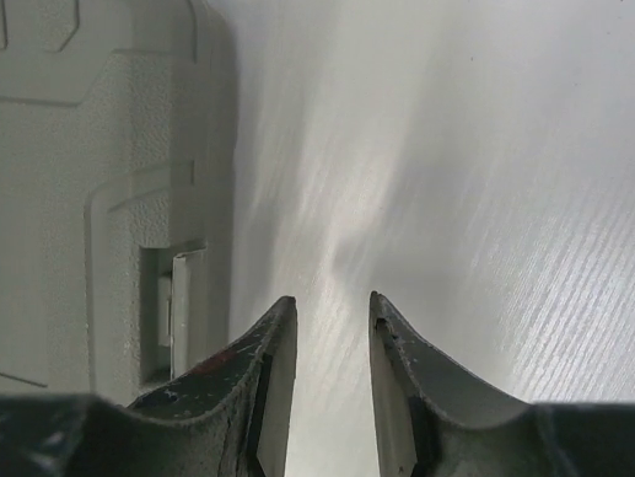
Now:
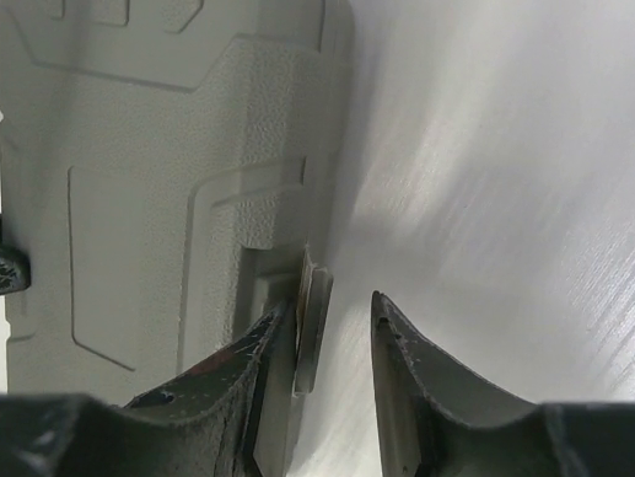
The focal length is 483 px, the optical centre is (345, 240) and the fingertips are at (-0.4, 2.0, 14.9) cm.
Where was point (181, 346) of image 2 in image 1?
[91, 352]
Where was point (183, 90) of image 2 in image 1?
[68, 105]
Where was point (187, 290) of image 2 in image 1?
[92, 296]
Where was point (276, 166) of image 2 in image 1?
[165, 169]
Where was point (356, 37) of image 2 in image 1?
[230, 47]
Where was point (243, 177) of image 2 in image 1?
[135, 182]
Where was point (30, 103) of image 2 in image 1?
out of view
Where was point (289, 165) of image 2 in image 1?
[177, 167]
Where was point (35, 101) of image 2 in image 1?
out of view
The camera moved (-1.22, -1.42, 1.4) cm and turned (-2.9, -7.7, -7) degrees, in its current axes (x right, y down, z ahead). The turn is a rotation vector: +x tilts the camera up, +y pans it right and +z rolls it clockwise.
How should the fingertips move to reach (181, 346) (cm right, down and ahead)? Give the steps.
In image 1: (91, 352)
Lens distortion: small
Corrected for the turn = (91, 352) rotated by (2.9, 7.7, 7) degrees = (161, 295)
Parallax in y = 295 - 346 = -51 px
Pixels from centre = 295 - 240 = 55 px
Depth = (focal length × move down - pixels from centre × move ahead) / parallax = (483 × (-1.42) - 55 × 1.4) / (-51) = (-685.86 - 77) / (-51) = -762.86 / (-51) = 15.0 cm
Right of the camera = (x - centre x) × depth / focal length = (181 - 345) × 15.0 / 483 = -5.1 cm
Down from the camera = (y - centre y) × depth / focal length = (346 - 240) × 15.0 / 483 = 3.3 cm
From the fingertips = (right, down, depth) - fingertips = (-5.1, 3.3, 15.0) - (-0.4, 2.0, 14.9) = (-4.7, 1.3, 0.1) cm
Between the fingers? maybe
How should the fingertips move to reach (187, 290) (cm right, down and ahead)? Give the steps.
In image 1: (92, 296)
Lens distortion: small
Corrected for the turn = (92, 296) rotated by (2.9, 7.7, 7) degrees = (167, 243)
Parallax in y = 243 - 290 = -47 px
Pixels from centre = 243 - 240 = 3 px
Depth = (focal length × move down - pixels from centre × move ahead) / parallax = (483 × (-1.42) - 3 × 1.4) / (-47) = (-685.86 - 4.2) / (-47) = -690.06 / (-47) = 14.7 cm
Right of the camera = (x - centre x) × depth / focal length = (187 - 345) × 14.7 / 483 = -4.8 cm
Down from the camera = (y - centre y) × depth / focal length = (290 - 240) × 14.7 / 483 = 1.5 cm
From the fingertips = (right, down, depth) - fingertips = (-4.8, 1.5, 14.7) - (-0.4, 2.0, 14.9) = (-4.4, -0.5, -0.2) cm
Between the fingers? maybe
